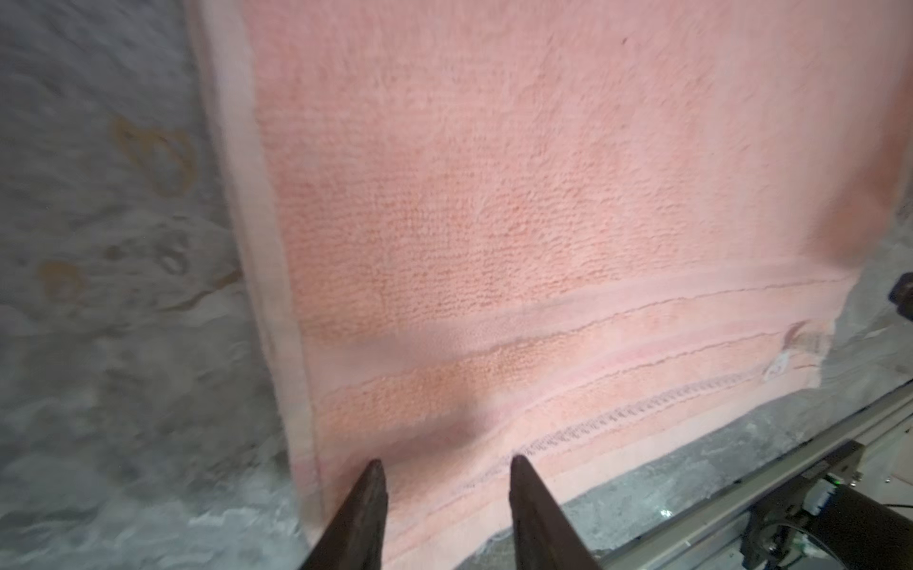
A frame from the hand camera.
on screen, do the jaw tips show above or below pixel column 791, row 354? below
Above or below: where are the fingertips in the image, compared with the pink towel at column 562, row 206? below
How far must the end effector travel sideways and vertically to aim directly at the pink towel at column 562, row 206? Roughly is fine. 4 centimetres to the right, 7 centimetres up
